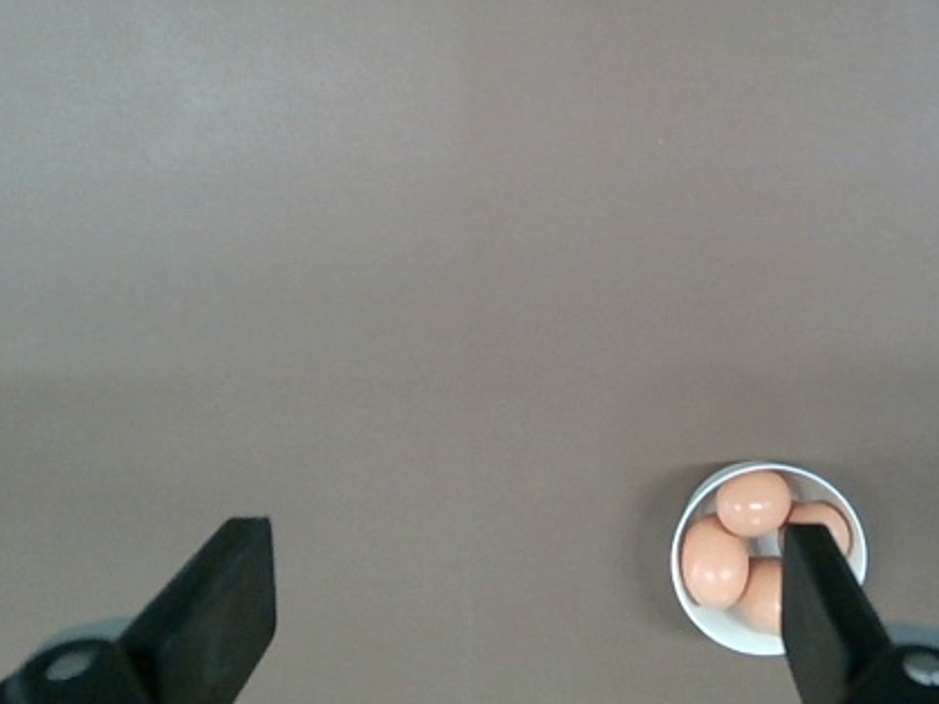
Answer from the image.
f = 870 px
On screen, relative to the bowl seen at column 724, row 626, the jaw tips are higher.
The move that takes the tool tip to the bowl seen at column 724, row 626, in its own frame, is 9.4cm to the right, 22.4cm down and 33.5cm forward.
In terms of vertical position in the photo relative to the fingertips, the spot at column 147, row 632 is further down.
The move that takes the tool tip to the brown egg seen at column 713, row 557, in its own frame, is 8.7cm to the right, 18.0cm down and 33.7cm forward.
